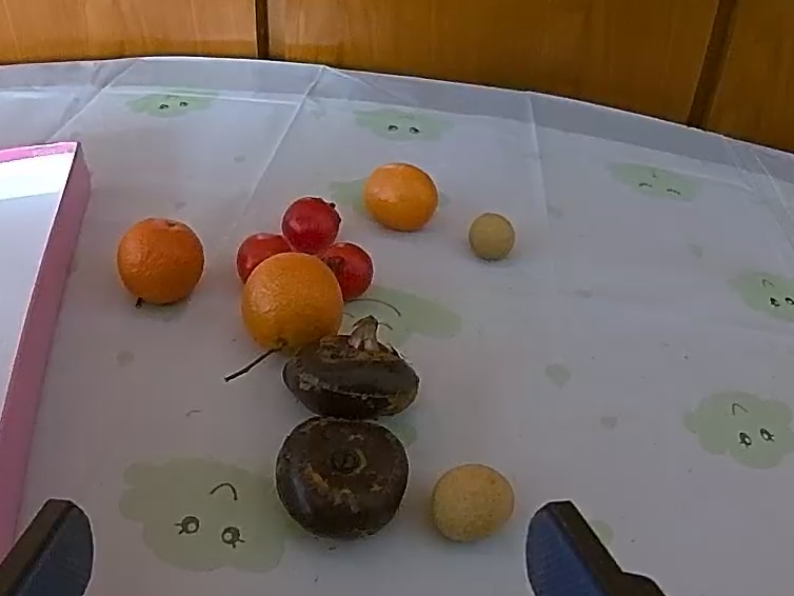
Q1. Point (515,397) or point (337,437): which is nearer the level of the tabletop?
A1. It's point (515,397).

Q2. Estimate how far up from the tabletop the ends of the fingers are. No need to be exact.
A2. I'd estimate 3 in.

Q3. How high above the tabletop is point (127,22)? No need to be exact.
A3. It's 1 in up.

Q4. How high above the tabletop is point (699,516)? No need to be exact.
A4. It's 0 in up.

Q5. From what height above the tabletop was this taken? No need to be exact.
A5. It's 8 in up.

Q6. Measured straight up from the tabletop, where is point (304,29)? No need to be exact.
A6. It's 1 in up.

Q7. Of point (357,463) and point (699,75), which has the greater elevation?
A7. Point (699,75) is higher.

